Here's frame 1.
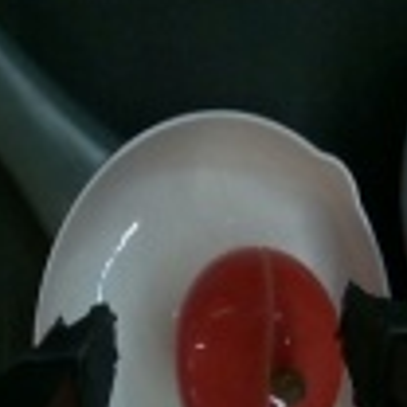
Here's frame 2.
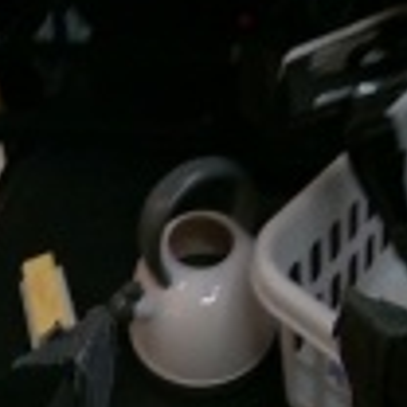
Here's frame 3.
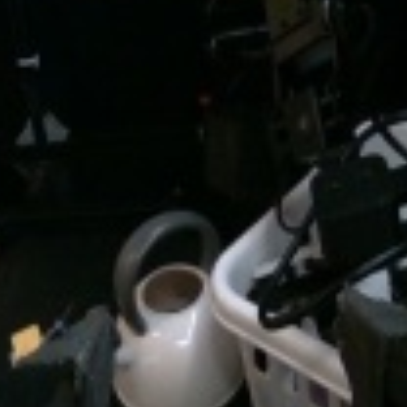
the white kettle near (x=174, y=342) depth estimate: 50.1 centimeters
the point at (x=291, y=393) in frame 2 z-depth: 43.3 centimeters
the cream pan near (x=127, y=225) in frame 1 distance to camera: 21.7 centimeters
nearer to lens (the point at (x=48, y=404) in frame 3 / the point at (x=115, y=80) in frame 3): the point at (x=48, y=404) in frame 3
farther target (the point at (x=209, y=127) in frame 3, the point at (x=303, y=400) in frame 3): the point at (x=209, y=127) in frame 3
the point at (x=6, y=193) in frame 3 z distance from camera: 86.0 centimeters
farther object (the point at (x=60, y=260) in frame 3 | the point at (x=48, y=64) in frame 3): the point at (x=48, y=64) in frame 3
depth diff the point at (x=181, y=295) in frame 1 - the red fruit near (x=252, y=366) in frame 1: 3.0 centimeters
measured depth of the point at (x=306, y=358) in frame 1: 19.4 centimeters
